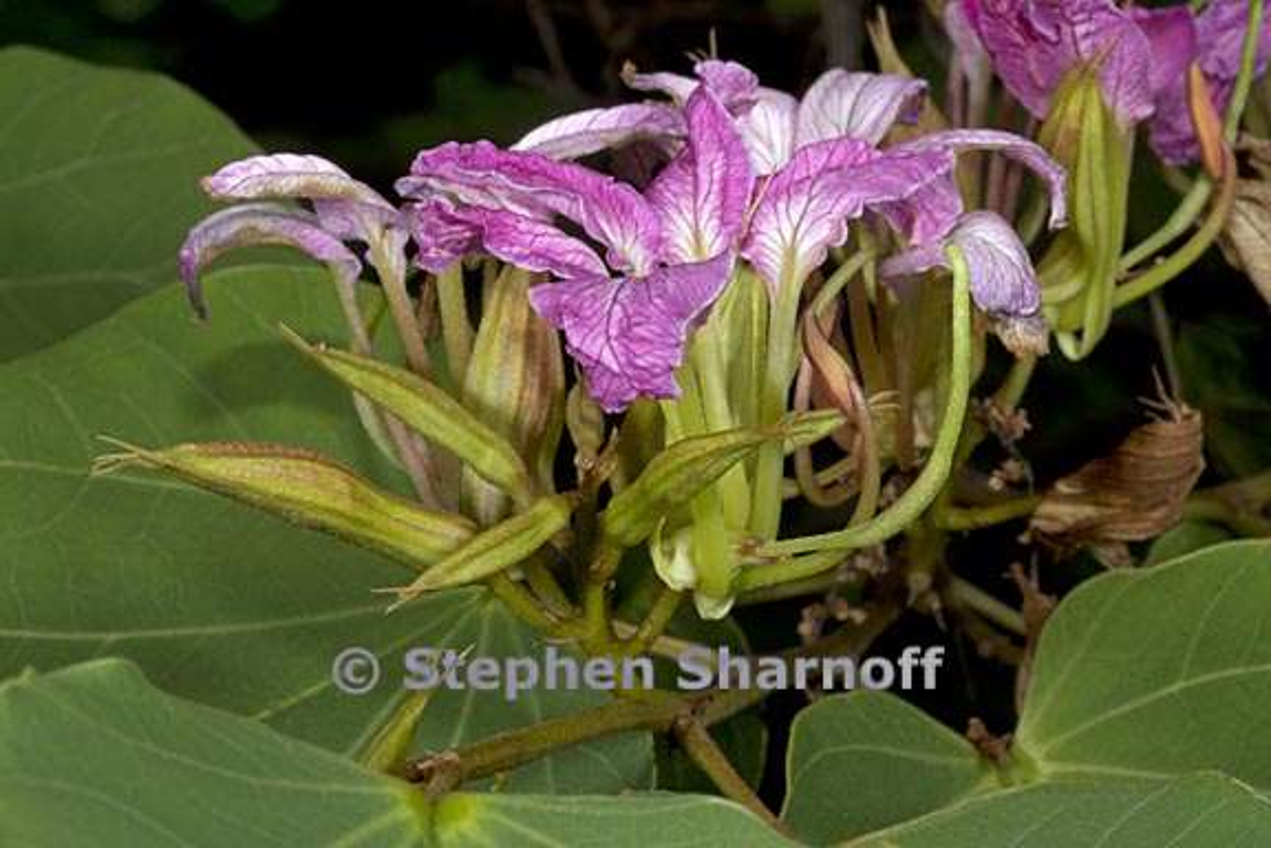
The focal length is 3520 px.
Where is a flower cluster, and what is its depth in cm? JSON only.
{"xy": [660, 206], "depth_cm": 45.1}
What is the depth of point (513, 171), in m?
0.447
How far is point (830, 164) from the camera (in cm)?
45.5
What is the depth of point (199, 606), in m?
0.496
